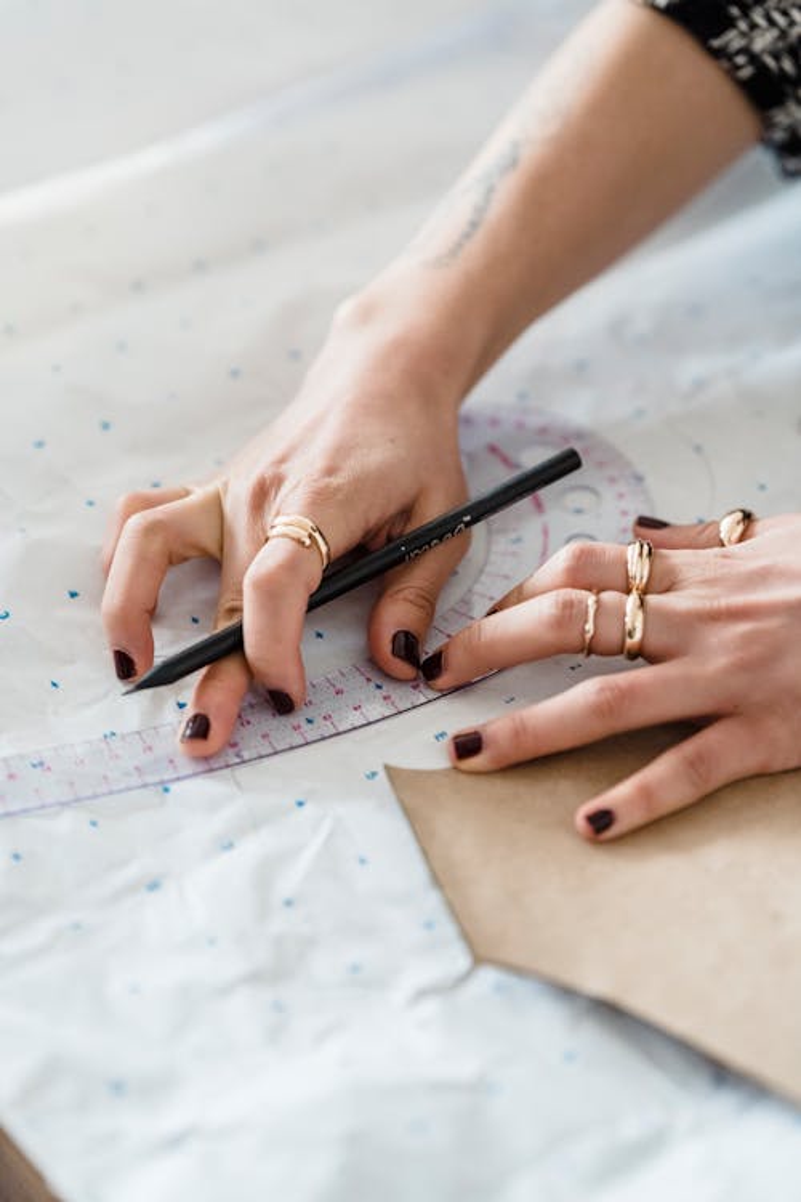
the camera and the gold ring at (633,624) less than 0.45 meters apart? no
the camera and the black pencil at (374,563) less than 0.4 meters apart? no
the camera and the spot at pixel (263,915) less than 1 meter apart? yes
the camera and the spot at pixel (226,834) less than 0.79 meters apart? yes
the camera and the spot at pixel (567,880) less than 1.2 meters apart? yes
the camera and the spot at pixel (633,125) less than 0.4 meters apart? no
